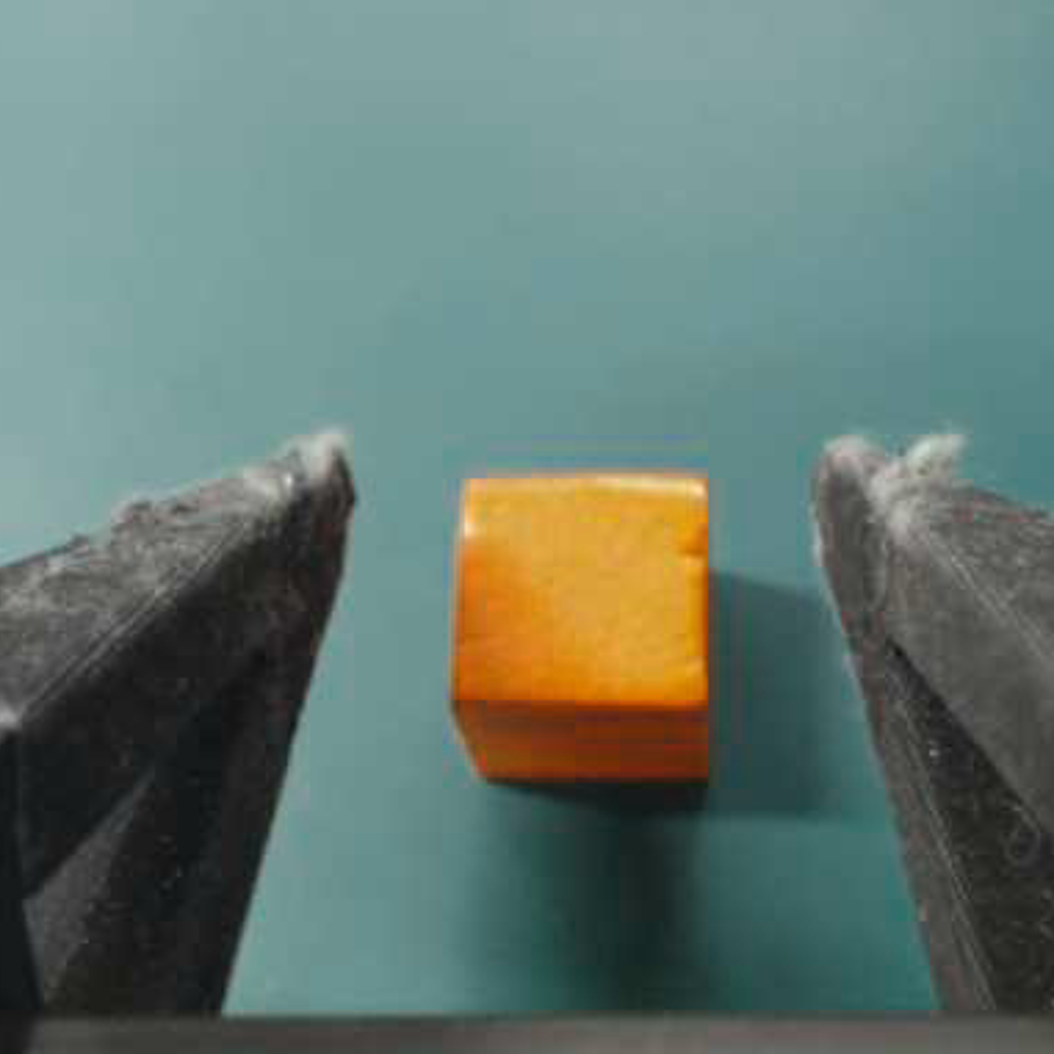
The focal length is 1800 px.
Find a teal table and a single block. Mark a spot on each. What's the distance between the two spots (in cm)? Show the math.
Teal table: at (621, 62), depth: about 22.7 cm
Single block: at (579, 626), depth: about 15.9 cm
Offset in the image plane: about 6.3 cm
Depth offset = 22.7 - 15.9 = 6.8 cm
Straight-line distance = sqrt(offset in the image plane^2 + depth offset^2) = sqrt(6.3^2 + 6.8^2) = 9.3 cm
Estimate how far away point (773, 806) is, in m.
0.182
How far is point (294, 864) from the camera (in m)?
0.182
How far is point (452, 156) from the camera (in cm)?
22.2
